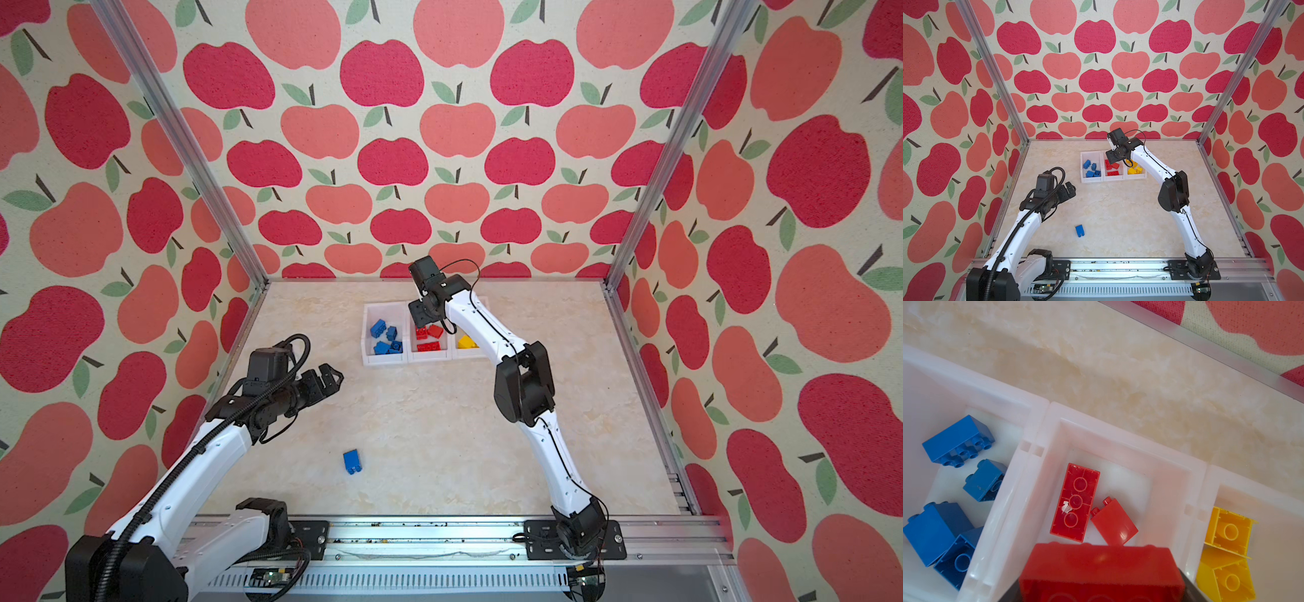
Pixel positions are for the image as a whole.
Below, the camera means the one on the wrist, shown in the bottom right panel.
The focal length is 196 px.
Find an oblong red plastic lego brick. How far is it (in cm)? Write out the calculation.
Location: (1100, 585)
Edge pixels: (1020, 589), (1182, 595)
Size in the image = sqrt((1182 - 1020)**2 + (595 - 589)**2) = 162 px
Physical size ~ 6.3 cm
Depth = focal length * physical size / size in the image = 196 * 6.3 / 162 = 7.6 cm
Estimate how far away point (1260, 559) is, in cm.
20.0
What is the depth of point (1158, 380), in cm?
23.1
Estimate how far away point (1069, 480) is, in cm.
18.9
